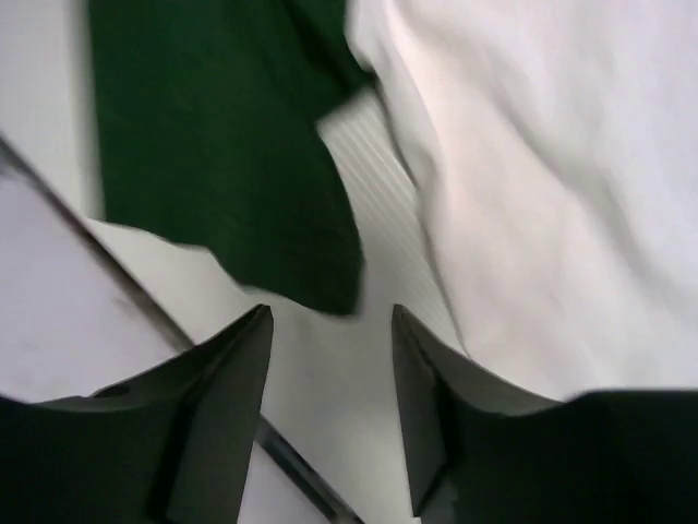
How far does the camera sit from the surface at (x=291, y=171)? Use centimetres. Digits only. 18.6
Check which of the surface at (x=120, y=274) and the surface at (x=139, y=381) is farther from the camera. surface at (x=120, y=274)
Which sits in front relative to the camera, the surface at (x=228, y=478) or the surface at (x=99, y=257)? surface at (x=228, y=478)
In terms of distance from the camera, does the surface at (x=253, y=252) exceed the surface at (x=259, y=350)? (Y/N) Y
